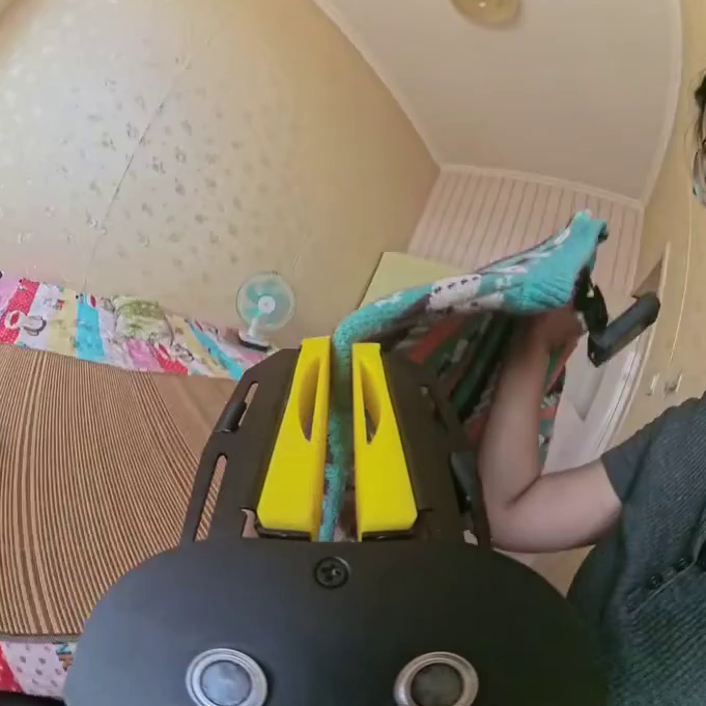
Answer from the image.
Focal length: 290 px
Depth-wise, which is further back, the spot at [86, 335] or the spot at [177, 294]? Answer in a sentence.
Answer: From the camera's viewpoint, the farther of the spot at [86, 335] and the spot at [177, 294] is the spot at [177, 294].
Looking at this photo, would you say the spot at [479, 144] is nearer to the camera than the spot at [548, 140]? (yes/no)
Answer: No
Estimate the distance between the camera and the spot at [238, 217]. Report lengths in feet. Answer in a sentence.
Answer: The spot at [238, 217] appears at a camera distance of 7 feet.
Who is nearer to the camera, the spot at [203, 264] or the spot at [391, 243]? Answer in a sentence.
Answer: Between the spot at [203, 264] and the spot at [391, 243], the one closer to the camera is the spot at [203, 264].
